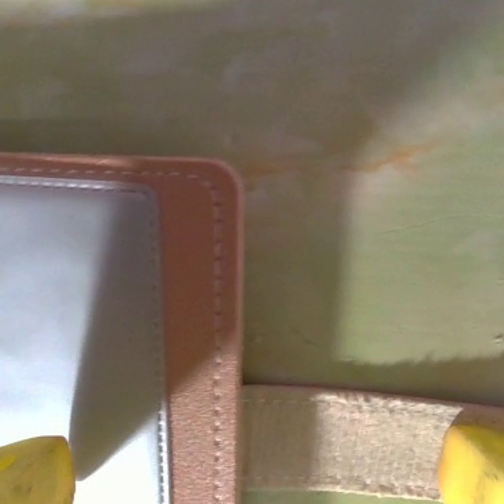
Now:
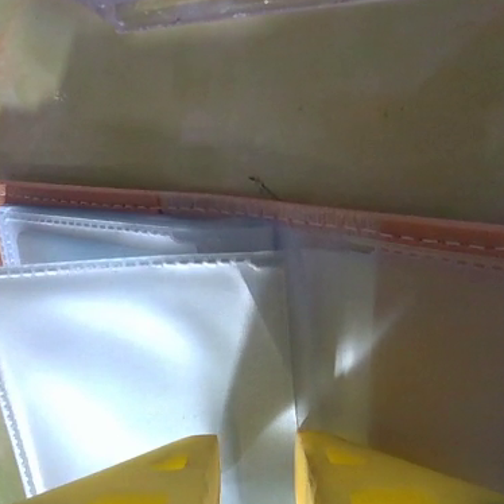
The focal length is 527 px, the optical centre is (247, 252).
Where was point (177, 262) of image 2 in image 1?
out of view
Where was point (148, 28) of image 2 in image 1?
out of view
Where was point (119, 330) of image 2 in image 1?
out of view
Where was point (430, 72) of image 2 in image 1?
out of view
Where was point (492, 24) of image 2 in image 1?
[12, 22]
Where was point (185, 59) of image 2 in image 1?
out of view
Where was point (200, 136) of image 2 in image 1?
out of view
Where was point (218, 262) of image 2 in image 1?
out of view
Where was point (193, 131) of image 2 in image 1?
out of view
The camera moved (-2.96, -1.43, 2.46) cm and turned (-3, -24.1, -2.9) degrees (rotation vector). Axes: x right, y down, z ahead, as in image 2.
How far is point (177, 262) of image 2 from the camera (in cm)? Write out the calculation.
Match in image 1: out of view, so can't triangulate
Estimated depth ≈ 9.1 cm
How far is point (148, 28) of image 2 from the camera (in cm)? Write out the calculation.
Match in image 1: out of view, so can't triangulate
Estimated depth ≈ 9.2 cm
